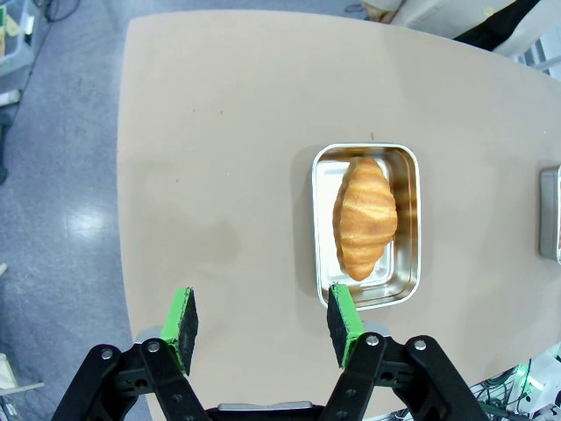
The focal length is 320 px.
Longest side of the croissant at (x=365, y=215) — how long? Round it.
I'd put the croissant at (x=365, y=215) at 15 centimeters.
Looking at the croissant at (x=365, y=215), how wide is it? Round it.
8 centimeters
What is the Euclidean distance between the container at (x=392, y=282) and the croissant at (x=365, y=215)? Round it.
About 11 centimeters, straight-line.
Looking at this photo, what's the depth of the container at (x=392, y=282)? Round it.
Somewhere near 39 centimeters.
